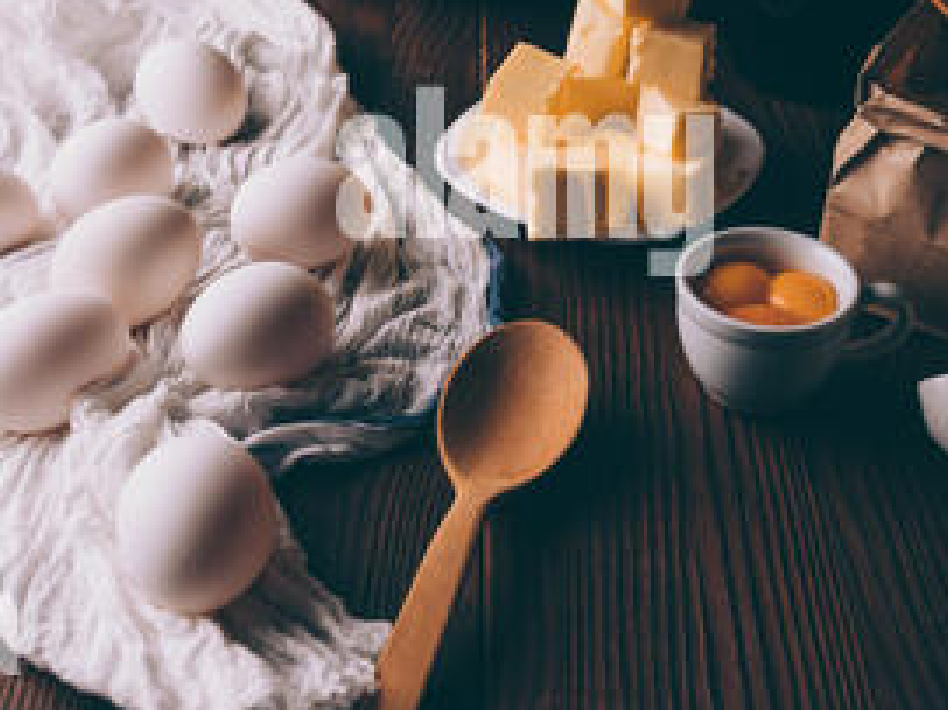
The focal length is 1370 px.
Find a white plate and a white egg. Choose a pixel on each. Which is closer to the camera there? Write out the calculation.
White plate: pixel (725, 166), depth ≈ 56.3 cm
White egg: pixel (197, 522), depth ≈ 40.9 cm
Compare the depths: 40.9 < 56.3
Answer: white egg
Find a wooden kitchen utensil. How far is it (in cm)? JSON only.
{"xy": [484, 463], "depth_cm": 44.8}
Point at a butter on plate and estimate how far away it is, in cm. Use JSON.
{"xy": [606, 110], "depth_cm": 55.1}
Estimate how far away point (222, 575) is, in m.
0.41
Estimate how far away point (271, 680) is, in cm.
39.1
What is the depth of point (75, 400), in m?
0.47
